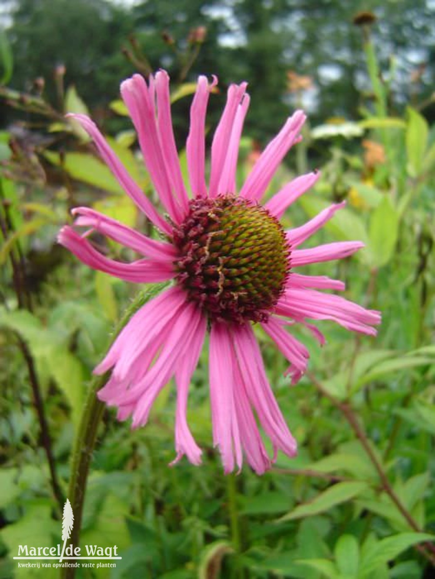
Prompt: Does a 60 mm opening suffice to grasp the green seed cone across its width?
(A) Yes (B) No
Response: A

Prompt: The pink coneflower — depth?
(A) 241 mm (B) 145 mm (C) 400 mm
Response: A

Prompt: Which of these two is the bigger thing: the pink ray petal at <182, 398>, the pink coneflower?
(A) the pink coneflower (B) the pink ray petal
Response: A

